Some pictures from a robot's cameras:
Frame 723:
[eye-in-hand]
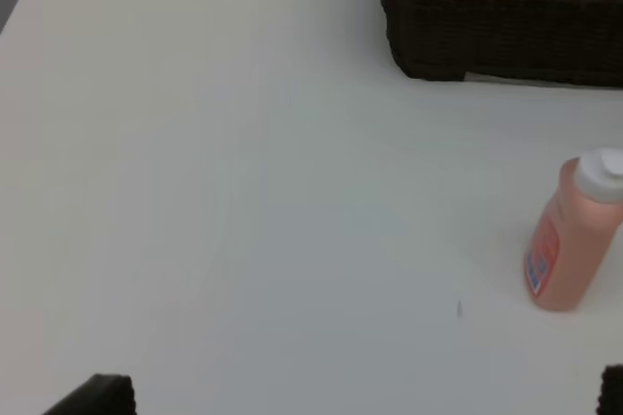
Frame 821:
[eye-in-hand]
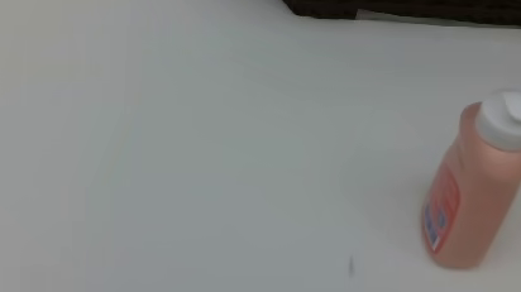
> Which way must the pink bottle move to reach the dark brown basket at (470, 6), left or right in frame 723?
left
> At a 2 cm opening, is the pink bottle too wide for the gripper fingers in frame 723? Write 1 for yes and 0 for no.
1
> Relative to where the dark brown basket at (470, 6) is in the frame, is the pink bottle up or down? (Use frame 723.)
down
